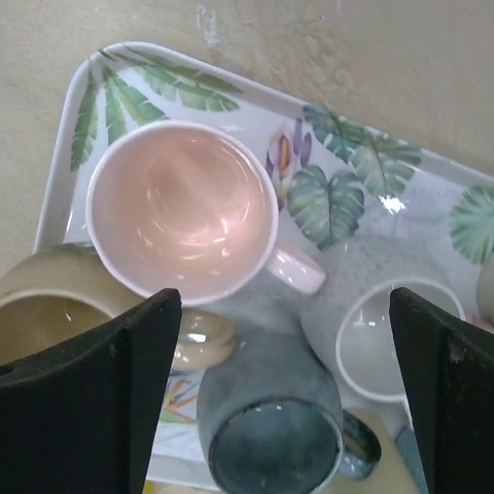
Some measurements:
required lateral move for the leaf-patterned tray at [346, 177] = Right
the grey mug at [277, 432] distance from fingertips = 13.2 centimeters
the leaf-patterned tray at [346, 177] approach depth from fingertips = 13.8 centimeters
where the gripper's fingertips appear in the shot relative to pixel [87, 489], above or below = Above
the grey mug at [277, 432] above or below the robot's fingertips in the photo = Below
